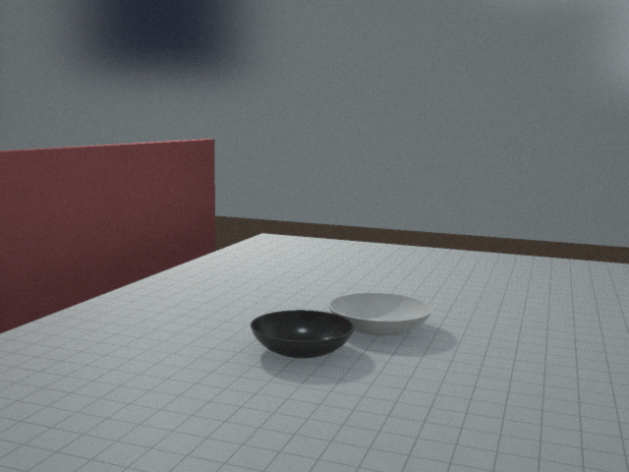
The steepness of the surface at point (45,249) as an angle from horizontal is 90 degrees.
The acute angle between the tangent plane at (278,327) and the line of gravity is 44 degrees.
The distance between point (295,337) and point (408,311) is 18.3 centimeters.
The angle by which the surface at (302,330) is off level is 36 degrees.
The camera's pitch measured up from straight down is 80 degrees.
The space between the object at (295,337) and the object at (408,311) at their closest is 0.6 centimeters.
